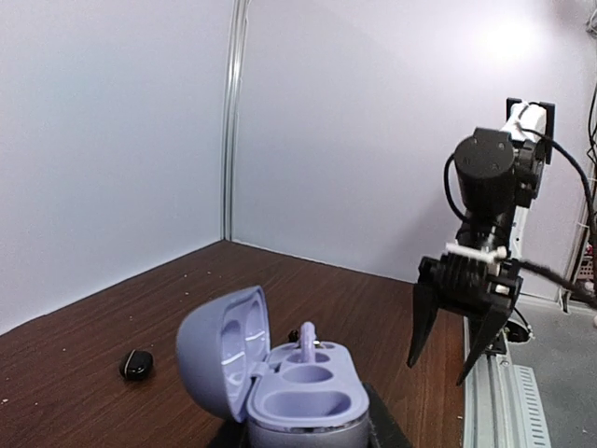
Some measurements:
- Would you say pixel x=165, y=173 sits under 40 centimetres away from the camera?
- no
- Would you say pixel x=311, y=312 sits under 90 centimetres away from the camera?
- yes
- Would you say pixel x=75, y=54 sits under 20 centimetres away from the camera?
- no
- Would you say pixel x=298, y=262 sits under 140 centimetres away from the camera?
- yes
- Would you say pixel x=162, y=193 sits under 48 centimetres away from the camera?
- no
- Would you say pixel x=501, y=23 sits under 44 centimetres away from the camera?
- no
